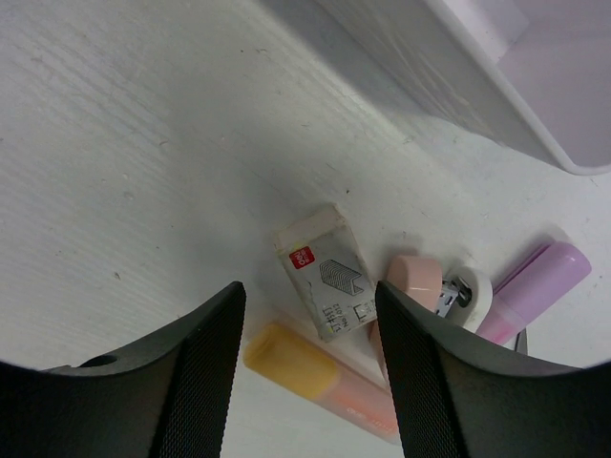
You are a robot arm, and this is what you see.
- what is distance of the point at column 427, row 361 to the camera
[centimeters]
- 8.1 centimeters or so.
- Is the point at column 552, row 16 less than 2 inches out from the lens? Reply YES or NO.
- NO.
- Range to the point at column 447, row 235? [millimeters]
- That's 173 millimeters.
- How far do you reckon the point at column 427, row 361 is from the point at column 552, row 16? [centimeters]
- 11.9 centimeters or so.
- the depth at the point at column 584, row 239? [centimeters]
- Somewhere near 18.9 centimeters.
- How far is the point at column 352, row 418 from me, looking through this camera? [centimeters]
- Maybe 19.5 centimeters.
